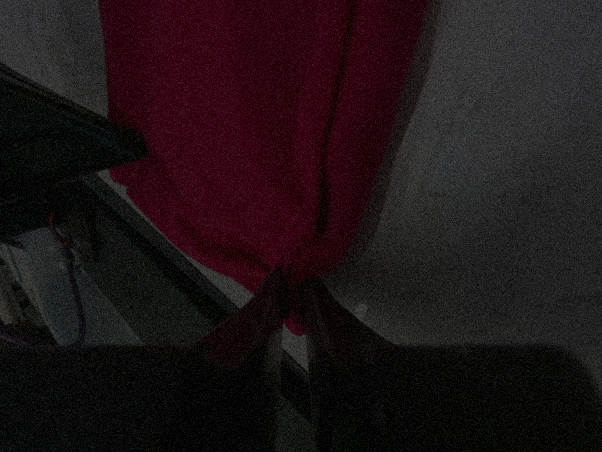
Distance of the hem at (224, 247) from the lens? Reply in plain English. Depth: 16.7 cm.
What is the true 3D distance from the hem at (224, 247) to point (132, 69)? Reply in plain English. I get 9.9 cm.
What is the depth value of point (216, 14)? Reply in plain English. 12.6 cm or so.
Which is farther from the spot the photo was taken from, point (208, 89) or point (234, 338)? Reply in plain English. Point (208, 89), it's more distant.
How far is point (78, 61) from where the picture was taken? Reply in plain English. The camera is 23.1 cm from point (78, 61).
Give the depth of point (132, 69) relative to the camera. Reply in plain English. 17.8 cm.
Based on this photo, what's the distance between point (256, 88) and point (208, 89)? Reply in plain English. About 2.9 cm.
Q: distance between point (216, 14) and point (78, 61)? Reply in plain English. 15.6 cm
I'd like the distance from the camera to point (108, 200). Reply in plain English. Roughly 28.5 cm.
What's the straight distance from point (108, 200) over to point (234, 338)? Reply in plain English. Roughly 24.8 cm in a straight line.
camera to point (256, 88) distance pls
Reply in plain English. The camera is 12.7 cm from point (256, 88).
